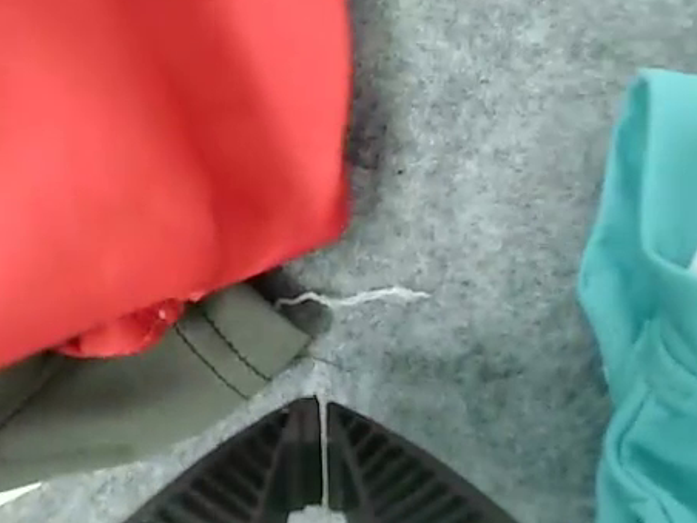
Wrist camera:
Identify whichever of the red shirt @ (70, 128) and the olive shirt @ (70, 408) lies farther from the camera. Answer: olive shirt
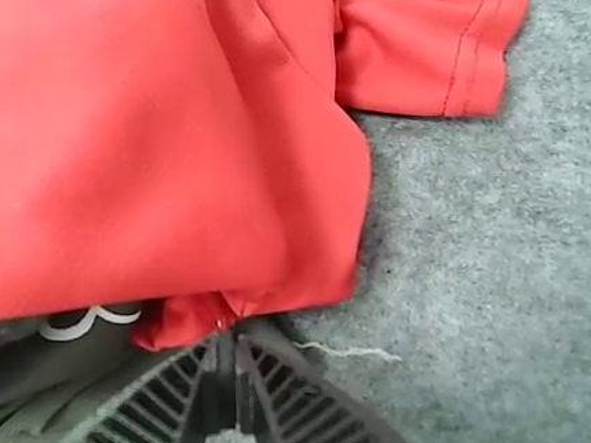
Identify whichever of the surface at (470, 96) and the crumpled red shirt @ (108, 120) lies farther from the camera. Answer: surface at (470, 96)
